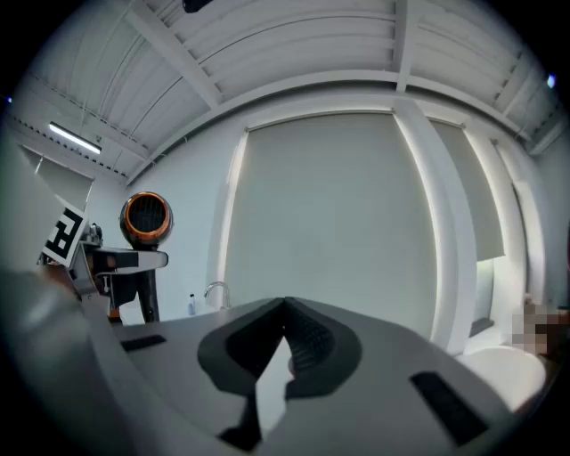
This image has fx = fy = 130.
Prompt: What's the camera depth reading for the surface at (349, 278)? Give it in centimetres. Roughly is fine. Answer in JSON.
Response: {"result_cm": 73}

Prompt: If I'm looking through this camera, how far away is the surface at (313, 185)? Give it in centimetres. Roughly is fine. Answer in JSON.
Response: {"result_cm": 93}

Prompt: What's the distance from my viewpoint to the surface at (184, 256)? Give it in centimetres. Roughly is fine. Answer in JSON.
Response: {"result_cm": 91}

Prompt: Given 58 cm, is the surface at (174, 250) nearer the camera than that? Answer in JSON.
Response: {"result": false}

